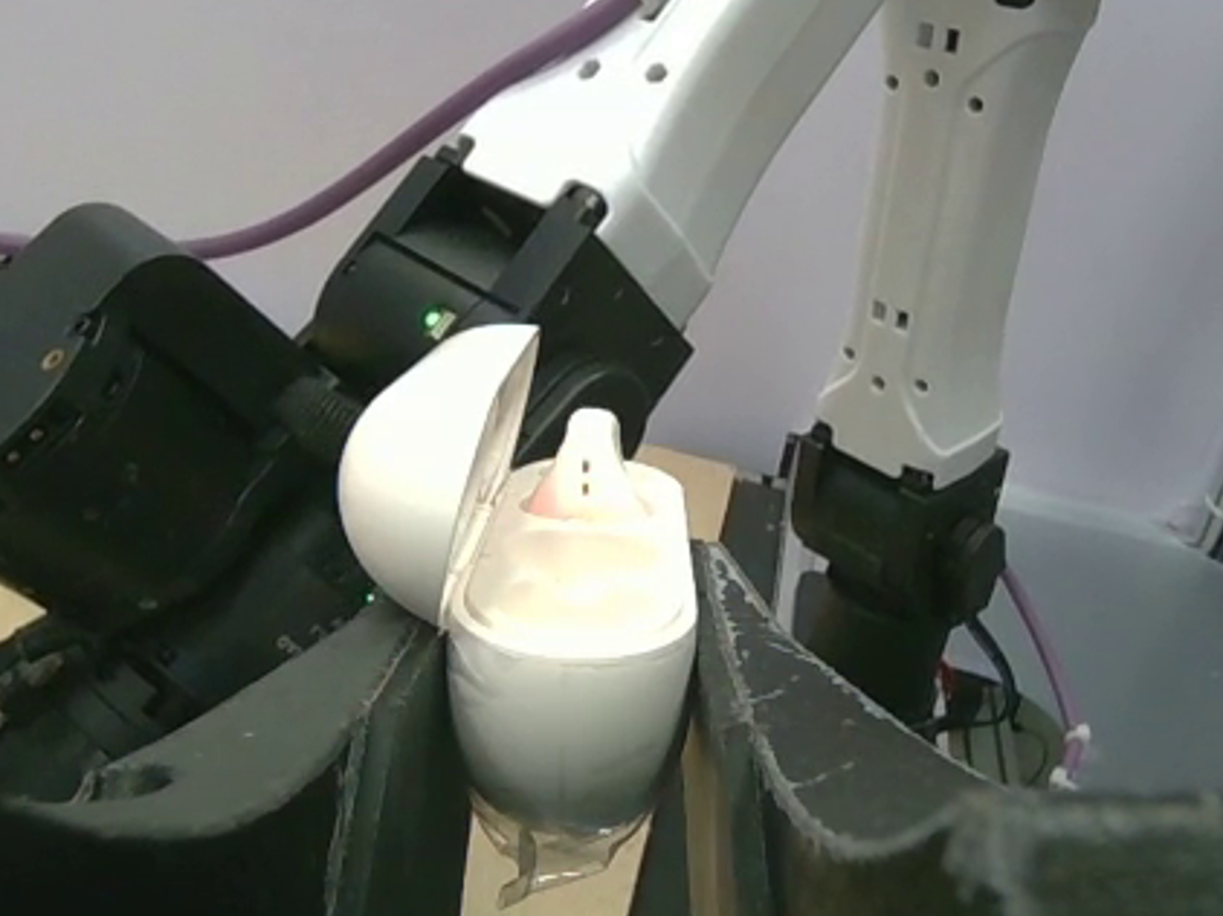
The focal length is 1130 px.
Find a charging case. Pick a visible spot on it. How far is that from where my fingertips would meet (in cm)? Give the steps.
Where the fingertips would meet: at (581, 570), depth ≈ 14.8 cm
Charging case: at (563, 618), depth ≈ 10.6 cm
Ahead = object depth - fingertip depth = 10.6 - 14.8 = -4.2 cm
Right of the fingertips ≈ 0.1 cm
Down from the fingertips ≈ -0.2 cm
Distance = sqrt(ahead^2 + right^2 + down^2) = sqrt((-4.2)^2 + 0.1^2 + (-0.2)^2) = 4.2 cm
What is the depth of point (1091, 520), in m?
0.774
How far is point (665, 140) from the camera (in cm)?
26.6
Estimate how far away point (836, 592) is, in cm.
50.9
